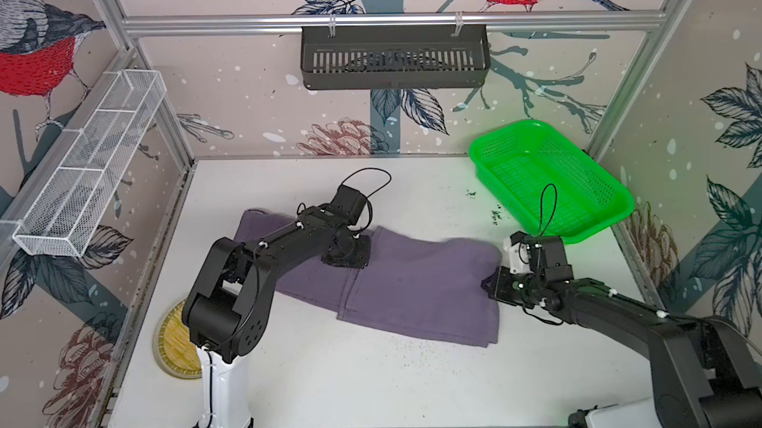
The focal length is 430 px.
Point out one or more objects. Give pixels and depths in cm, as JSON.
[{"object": "black hanging wire basket", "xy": [333, 58], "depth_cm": 97.3}]
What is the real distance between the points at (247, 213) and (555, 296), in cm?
73.1
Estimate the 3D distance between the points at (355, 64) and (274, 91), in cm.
23.5
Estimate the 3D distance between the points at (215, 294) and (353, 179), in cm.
37.1
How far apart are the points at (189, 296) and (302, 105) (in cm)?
73.9
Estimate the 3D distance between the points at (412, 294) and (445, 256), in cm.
11.6
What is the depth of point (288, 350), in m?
0.89
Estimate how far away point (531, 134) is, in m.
1.20
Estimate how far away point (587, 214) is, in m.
1.10
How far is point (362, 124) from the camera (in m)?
1.22
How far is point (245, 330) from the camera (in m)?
0.52
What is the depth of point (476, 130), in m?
1.24
